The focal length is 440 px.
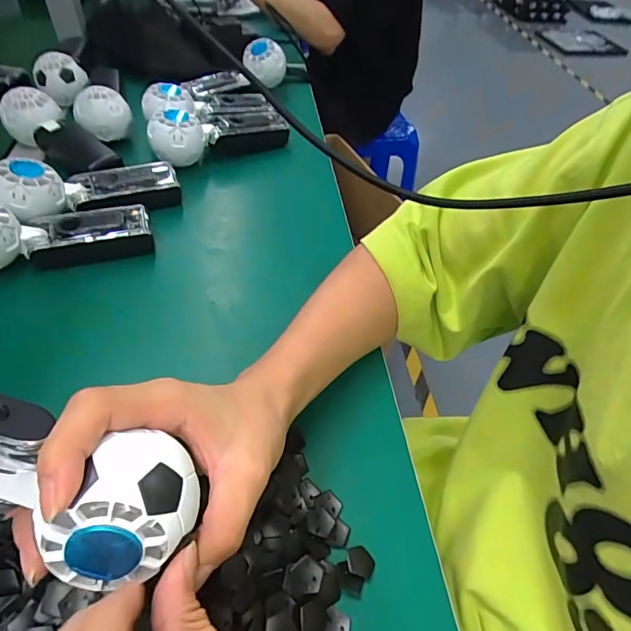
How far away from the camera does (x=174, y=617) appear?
0.546 ft

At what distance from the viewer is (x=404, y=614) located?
308 mm

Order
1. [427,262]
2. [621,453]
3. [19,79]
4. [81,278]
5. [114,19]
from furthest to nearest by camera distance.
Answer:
[114,19], [19,79], [81,278], [427,262], [621,453]

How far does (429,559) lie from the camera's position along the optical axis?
1.090 feet

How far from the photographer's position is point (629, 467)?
0.228 metres

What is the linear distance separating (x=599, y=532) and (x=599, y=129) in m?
0.239

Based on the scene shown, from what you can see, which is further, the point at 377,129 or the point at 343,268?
the point at 377,129

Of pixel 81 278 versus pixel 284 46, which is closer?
pixel 81 278

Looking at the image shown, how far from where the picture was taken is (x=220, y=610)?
23.6 cm

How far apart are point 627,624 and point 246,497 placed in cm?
22.0

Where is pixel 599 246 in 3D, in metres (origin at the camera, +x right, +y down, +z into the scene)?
(0.169, -0.041, 0.260)

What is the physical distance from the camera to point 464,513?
0.386 m

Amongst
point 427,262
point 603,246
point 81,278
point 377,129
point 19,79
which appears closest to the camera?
point 603,246

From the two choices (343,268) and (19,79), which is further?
(19,79)

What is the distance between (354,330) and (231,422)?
13.5 centimetres

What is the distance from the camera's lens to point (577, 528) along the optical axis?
0.276 meters

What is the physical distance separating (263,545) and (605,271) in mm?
263

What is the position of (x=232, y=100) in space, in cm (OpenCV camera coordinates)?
(-11.2, -29.1, 59.0)

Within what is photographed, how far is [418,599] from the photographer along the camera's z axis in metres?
0.315

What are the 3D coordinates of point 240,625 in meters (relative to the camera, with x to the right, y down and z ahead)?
(-0.040, 0.167, 0.235)

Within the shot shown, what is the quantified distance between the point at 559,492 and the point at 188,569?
0.247m

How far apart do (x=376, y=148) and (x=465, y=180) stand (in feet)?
3.436

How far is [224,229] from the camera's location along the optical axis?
0.469 meters
